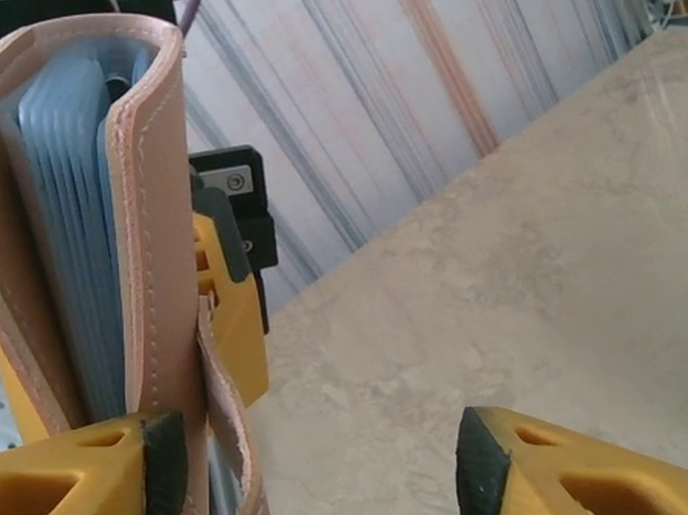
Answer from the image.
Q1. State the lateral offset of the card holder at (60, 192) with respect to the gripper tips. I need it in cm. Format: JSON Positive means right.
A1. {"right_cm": -3}

